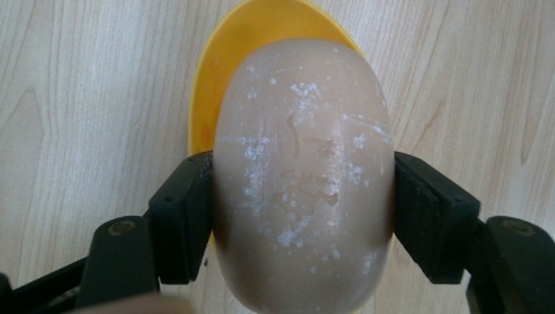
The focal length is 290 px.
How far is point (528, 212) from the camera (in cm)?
16.4
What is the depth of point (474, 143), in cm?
16.1
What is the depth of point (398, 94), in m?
0.158
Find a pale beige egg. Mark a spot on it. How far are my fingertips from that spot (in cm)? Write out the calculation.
Where the fingertips would meet: pixel (299, 173), depth ≈ 11.2 cm
Pale beige egg: pixel (305, 165), depth ≈ 7.2 cm
Ahead = object depth - fingertip depth = 7.2 - 11.2 = -4.0 cm
Right of the fingertips ≈ -0.2 cm
Down from the fingertips ≈ -0.4 cm
Distance = √(ahead² + right² + down²) = √((-4.0)² + (-0.2)² + (-0.4)²) = 4.0 cm
